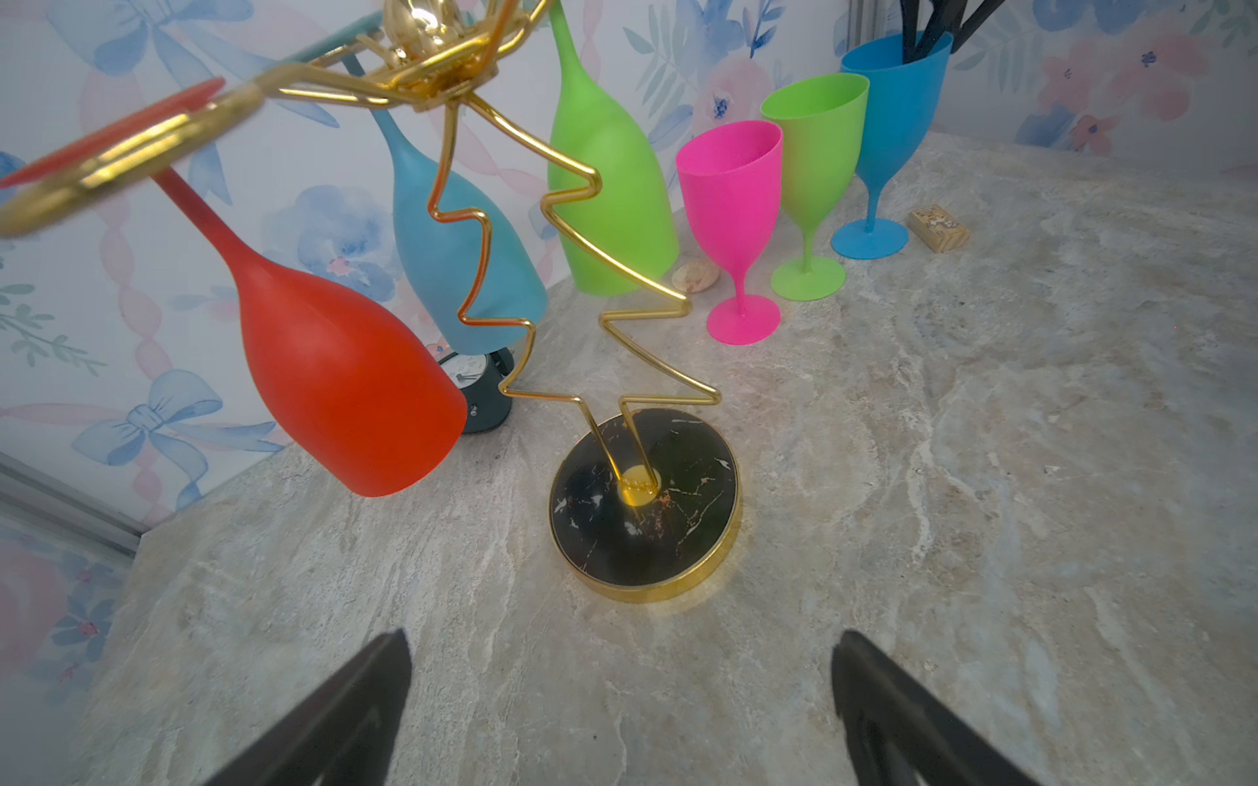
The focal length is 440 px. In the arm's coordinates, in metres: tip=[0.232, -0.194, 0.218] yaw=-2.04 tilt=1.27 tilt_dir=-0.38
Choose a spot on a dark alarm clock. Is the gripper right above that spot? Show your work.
Dark alarm clock: pixel (478, 372)
Where the gripper would land: below the picture
Offset right in the picture ≈ -0.186 m
Offset up in the picture ≈ 0.315 m
Picture right, in the arm's axes = (cos(yaw), sin(yaw)) = (cos(-2.04), sin(-2.04)) = (-0.452, -0.892)
Picture up, in the arm's axes = (-sin(yaw), cos(yaw)) = (0.892, -0.452)
Move = offset right × picture right + offset up × picture up = -0.186 × (-0.452, -0.892) + 0.315 × (0.892, -0.452) = (0.365, 0.024) m
Goal = tip + move = (0.232, -0.194) + (0.365, 0.024) = (0.597, -0.170) m
Distance to move = √(0.365² + 0.024²) = 0.366 m
Lined up (within 0.02 m)? 0.366 ≥ 0.02, so no
